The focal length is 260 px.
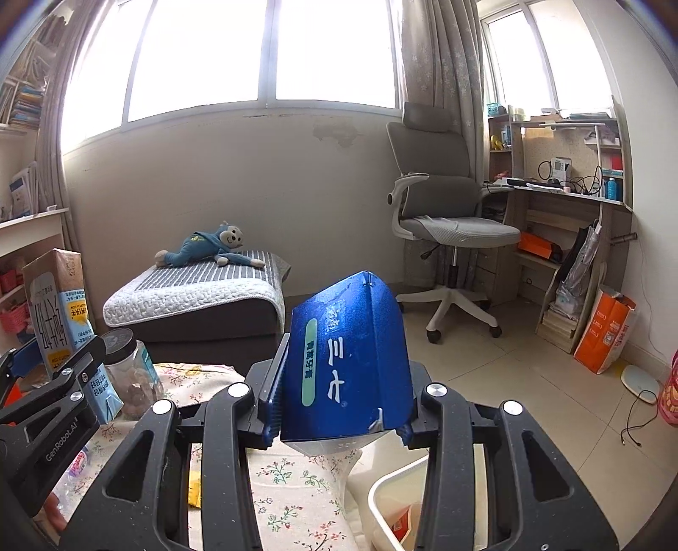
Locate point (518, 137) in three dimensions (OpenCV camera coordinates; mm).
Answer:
(1179, -913, 1234)

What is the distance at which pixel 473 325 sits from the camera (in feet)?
3.80

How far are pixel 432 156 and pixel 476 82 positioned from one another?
0.62 metres

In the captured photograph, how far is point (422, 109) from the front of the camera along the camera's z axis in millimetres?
1160

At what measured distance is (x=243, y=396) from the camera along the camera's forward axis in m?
0.07

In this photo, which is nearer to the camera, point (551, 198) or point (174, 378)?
point (174, 378)

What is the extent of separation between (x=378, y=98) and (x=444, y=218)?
0.79 m

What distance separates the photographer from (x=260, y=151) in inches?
43.28

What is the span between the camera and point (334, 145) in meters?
1.20

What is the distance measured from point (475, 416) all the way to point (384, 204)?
1.39 metres

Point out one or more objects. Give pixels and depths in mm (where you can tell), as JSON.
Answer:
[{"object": "blue box", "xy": [352, 360], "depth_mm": 81}, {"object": "mattress", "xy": [195, 292], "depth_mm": 631}, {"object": "desk", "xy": [562, 198]}]

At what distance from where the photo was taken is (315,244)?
1323 millimetres

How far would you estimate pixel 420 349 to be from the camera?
1013mm

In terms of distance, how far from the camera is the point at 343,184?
127.3 centimetres

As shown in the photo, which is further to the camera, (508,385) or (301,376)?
(508,385)

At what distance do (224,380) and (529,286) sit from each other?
1726mm

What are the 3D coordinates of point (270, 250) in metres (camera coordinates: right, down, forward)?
(-0.341, -0.130, 1.260)
